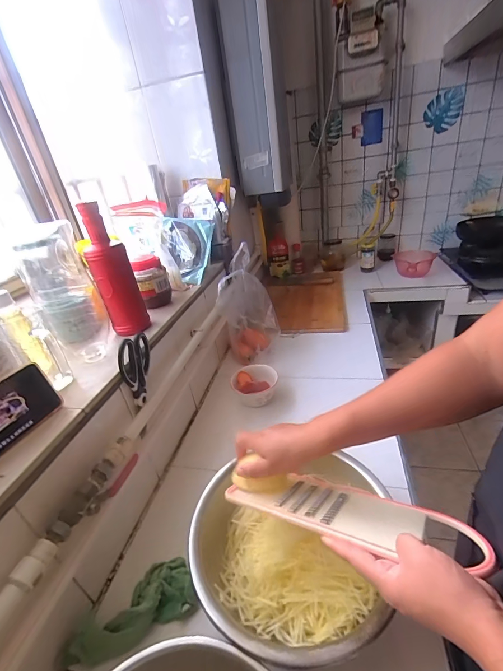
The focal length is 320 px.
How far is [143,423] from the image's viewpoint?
0.529 meters

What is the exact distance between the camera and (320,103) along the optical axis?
140.1cm

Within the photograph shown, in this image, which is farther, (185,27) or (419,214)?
(419,214)

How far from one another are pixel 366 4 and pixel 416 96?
40.2 centimetres

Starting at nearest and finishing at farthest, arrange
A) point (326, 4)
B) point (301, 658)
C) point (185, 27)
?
point (301, 658) → point (185, 27) → point (326, 4)

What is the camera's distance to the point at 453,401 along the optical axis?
0.325 metres

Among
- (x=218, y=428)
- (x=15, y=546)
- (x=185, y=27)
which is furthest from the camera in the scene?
(x=185, y=27)

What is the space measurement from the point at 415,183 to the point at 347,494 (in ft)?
5.133

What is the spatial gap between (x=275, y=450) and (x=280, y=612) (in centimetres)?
20.1

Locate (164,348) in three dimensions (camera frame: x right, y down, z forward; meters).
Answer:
(-0.189, 0.029, 0.689)

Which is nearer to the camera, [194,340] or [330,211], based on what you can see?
[194,340]

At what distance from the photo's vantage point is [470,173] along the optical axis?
141.7 centimetres

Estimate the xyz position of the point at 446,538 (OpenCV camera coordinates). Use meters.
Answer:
(0.676, 0.705, 1.096)

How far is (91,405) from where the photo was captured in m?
0.448

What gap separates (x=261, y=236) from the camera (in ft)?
4.525

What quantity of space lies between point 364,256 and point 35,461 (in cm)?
139.2

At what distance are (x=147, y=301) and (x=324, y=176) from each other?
115.4 centimetres

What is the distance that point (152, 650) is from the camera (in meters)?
0.331

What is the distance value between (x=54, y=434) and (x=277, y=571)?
0.329 meters

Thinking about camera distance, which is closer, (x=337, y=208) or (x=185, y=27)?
(x=185, y=27)

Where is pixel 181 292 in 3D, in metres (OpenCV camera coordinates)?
(-0.179, -0.109, 0.802)

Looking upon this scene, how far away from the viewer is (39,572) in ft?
1.085

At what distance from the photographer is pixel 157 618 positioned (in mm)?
416
